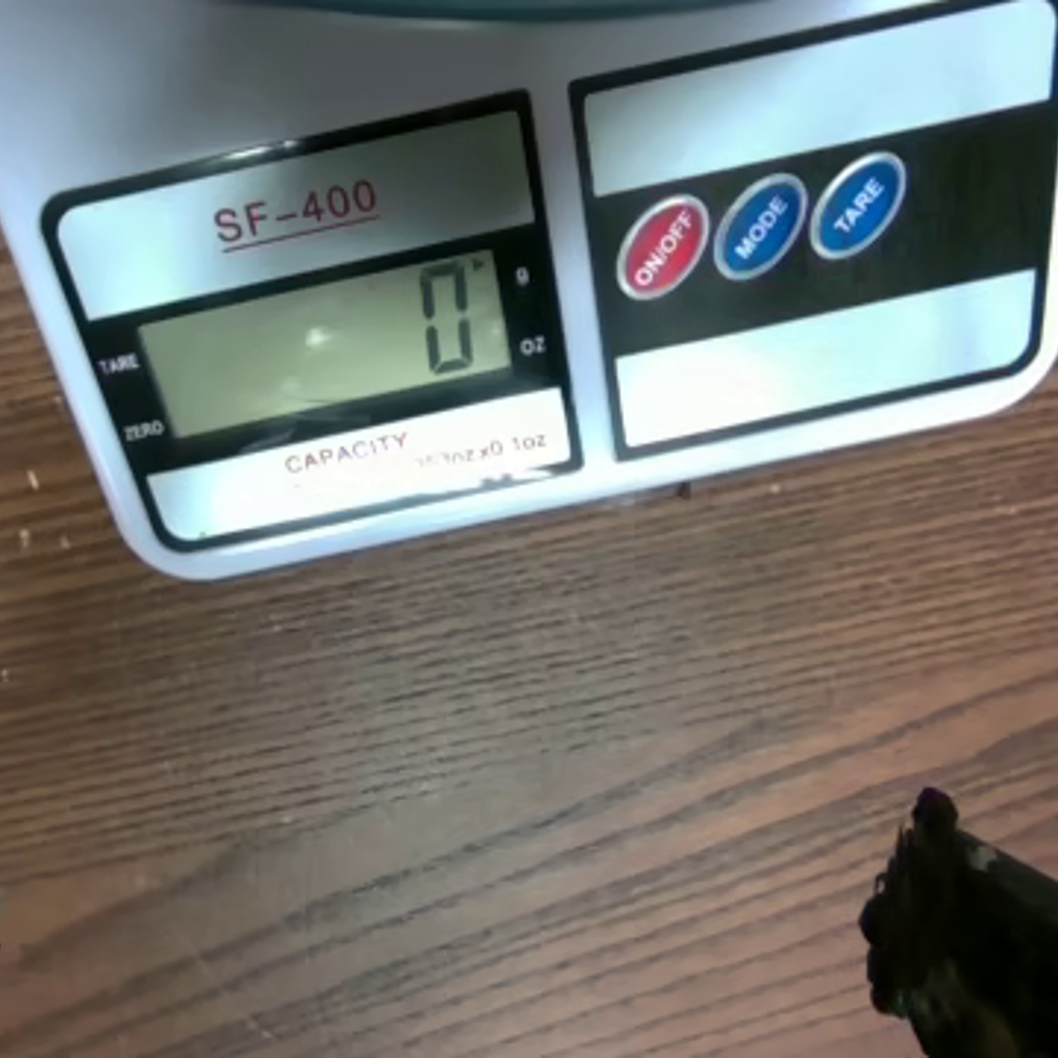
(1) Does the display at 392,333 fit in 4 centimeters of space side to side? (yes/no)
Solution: yes
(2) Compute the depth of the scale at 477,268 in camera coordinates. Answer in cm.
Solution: 13.7 centimeters
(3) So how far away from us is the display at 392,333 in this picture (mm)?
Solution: 141 millimeters
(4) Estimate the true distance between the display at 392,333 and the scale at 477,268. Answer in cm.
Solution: 1.5 centimeters
